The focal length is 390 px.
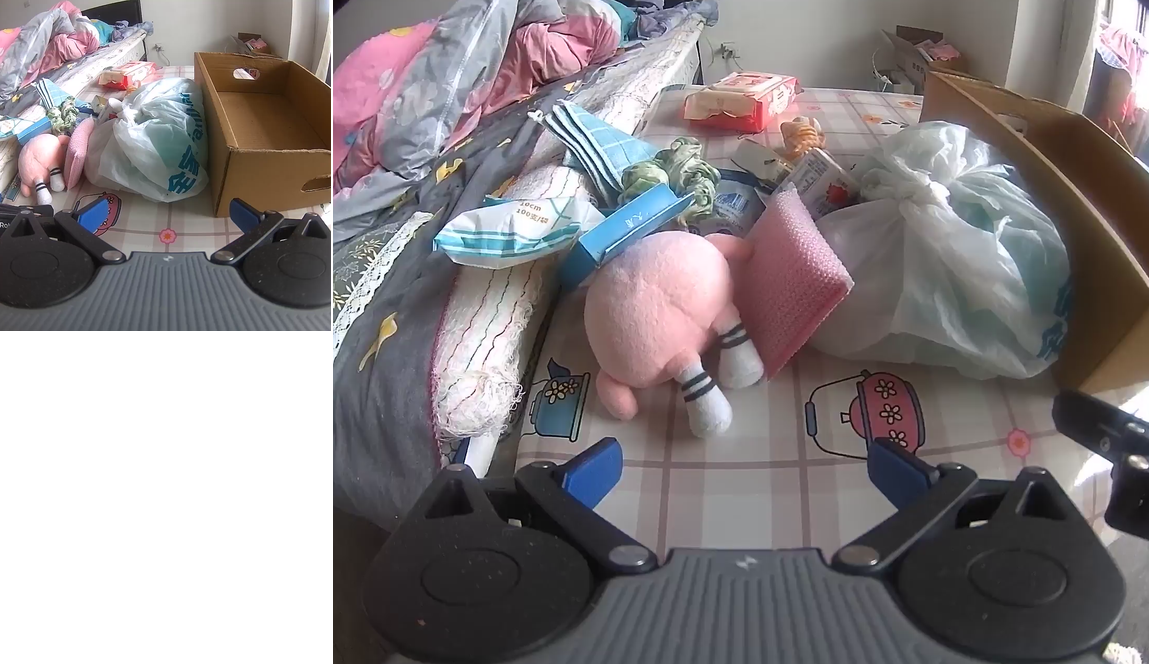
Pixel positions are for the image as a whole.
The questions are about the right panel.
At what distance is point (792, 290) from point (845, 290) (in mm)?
32

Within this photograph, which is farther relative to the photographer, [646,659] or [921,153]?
[921,153]

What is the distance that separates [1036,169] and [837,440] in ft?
0.85

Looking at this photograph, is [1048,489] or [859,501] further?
[859,501]

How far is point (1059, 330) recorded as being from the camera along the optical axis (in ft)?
0.61

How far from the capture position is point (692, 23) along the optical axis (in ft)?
3.90

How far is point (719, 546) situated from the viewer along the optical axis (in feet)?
0.61

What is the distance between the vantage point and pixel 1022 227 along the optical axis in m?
0.19

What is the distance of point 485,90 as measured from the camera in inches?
24.97

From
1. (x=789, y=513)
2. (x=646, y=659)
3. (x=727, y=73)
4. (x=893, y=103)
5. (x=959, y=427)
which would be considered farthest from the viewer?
(x=727, y=73)

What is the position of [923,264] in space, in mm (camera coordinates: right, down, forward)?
(104, -40, 205)

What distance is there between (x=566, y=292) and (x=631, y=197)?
9.9 centimetres

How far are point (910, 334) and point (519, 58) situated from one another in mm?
1119

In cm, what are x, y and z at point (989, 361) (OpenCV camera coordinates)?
(14.5, 1.6, 19.4)

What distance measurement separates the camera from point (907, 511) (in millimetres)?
71

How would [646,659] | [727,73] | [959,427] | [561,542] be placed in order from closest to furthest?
[646,659] → [561,542] → [959,427] → [727,73]

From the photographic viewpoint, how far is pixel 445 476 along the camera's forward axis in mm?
73

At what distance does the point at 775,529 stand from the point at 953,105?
428 millimetres

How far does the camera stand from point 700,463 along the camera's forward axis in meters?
0.22

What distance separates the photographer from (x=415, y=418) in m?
0.17

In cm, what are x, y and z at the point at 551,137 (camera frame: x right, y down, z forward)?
(-28.2, -29.4, 48.0)

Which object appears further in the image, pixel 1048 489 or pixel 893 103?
pixel 893 103

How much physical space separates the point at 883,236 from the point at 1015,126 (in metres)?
0.42
